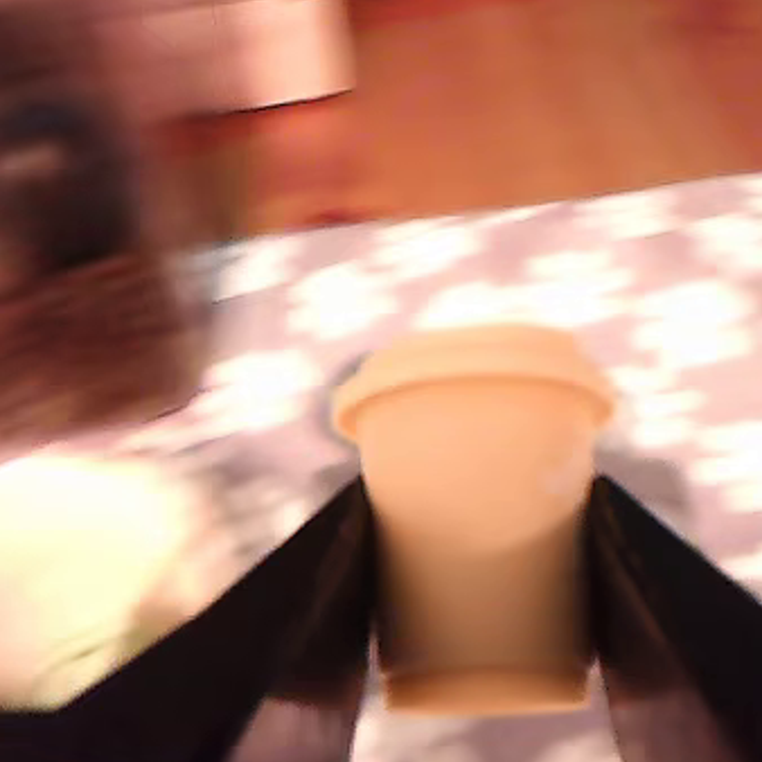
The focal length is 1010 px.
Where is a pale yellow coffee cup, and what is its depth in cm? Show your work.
Position in the image: (476, 422)
Opposite edges: (473, 328), (473, 713)
Apparent span = 713 - 328 = 385 px
Physical span ≈ 4.3 cm
Depth = focal length × physical span / apparent span = 1010 × 4.3 / 385 = 11.3 cm
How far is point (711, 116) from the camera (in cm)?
42.1
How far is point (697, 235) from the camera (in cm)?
36.9
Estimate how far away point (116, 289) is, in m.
0.281
